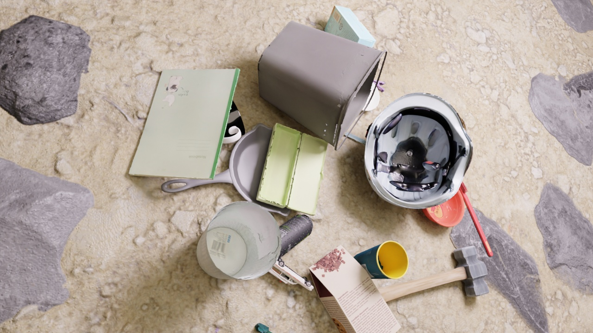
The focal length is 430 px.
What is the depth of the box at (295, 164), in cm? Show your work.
Opposite edges: (298, 131), (280, 207)
Real span ≈ 17.4 cm
Apparent span = √((298 - 280)² + (207 - 131)²) = 78 px
Depth = focal length · real span / apparent span = 430 · 17.4 / 78 = 95.9 cm
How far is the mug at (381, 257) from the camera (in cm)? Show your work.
Opposite edges: (354, 258), (408, 258)
Real span ≈ 11.6 cm
Apparent span = 408 - 354 = 54 px
Depth = focal length · real span / apparent span = 430 · 11.6 / 54 = 92.4 cm
